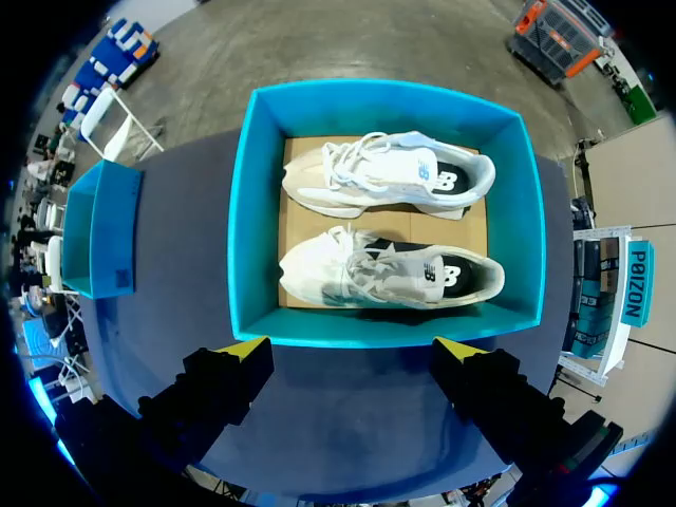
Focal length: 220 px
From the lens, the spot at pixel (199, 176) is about 33.8 centimetres away.
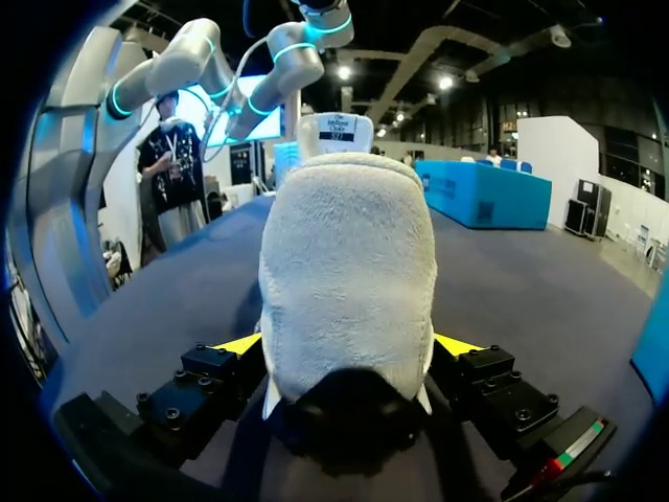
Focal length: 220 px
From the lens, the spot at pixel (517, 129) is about 346.8 centimetres away.
